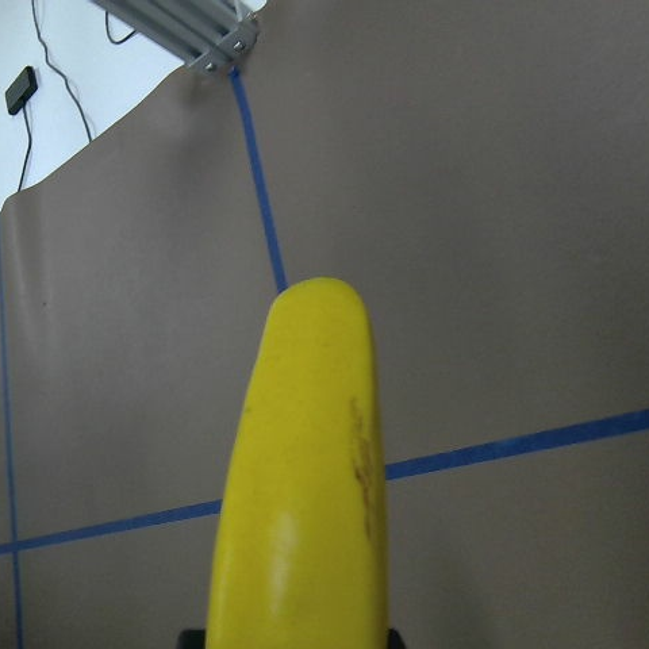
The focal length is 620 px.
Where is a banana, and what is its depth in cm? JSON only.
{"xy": [302, 546], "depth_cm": 11.7}
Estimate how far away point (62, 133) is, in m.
0.953
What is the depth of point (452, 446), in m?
0.381
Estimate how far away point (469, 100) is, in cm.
40.4
